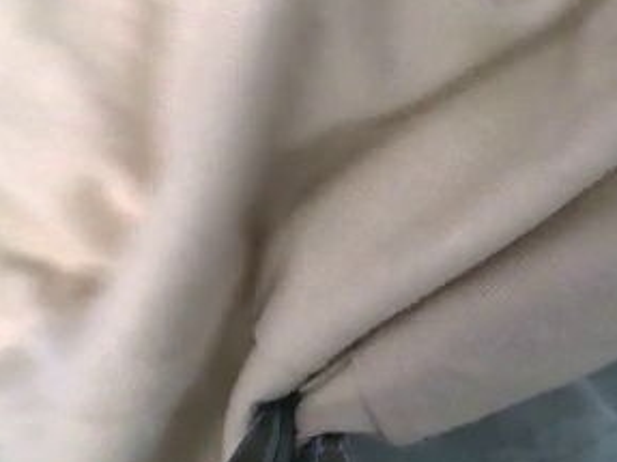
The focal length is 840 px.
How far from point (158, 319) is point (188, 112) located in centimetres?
3.6

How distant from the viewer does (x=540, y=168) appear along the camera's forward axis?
13.7cm

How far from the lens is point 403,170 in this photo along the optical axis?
14.3 cm

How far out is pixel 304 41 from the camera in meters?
0.141

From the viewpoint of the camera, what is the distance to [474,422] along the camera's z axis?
6.20 inches

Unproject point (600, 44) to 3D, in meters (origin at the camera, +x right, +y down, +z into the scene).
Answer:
(0.048, -0.030, 0.139)

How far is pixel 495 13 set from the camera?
140mm

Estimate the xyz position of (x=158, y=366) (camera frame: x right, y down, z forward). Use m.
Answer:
(-0.027, 0.024, 0.149)

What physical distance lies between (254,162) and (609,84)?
0.059m

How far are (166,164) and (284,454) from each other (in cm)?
5.6

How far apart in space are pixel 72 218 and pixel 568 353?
92 millimetres

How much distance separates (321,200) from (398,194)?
1.4 centimetres

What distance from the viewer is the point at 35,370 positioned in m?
0.156

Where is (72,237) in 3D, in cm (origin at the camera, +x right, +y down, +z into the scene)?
(-4.3, 0.2, 15.7)

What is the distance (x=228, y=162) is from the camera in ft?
0.471

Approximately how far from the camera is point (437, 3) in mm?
140

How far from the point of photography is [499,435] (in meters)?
0.157
